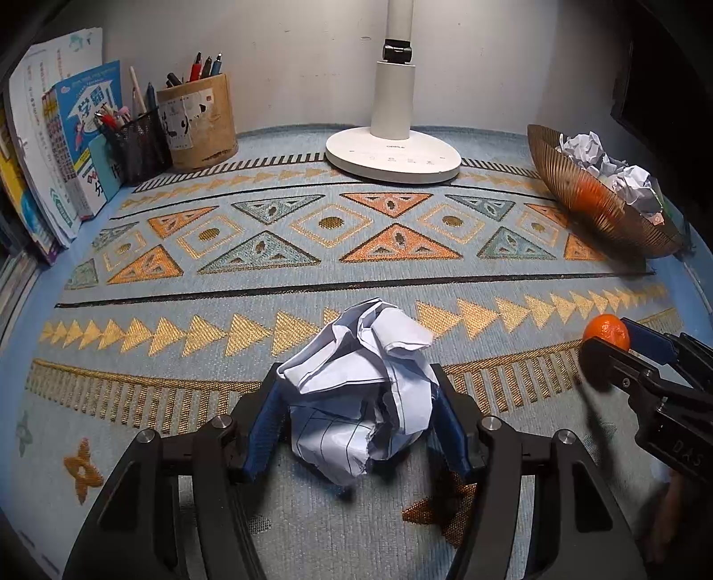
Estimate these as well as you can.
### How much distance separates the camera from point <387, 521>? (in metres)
Somewhere near 0.085 m.

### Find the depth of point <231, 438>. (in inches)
Looks like 2.8 in.

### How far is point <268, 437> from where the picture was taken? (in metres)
Looks like 0.083 m.

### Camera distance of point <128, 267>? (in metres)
0.174 m or so.

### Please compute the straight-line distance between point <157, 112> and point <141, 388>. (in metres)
Looks like 0.375 m.

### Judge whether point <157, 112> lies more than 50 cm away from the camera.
No.

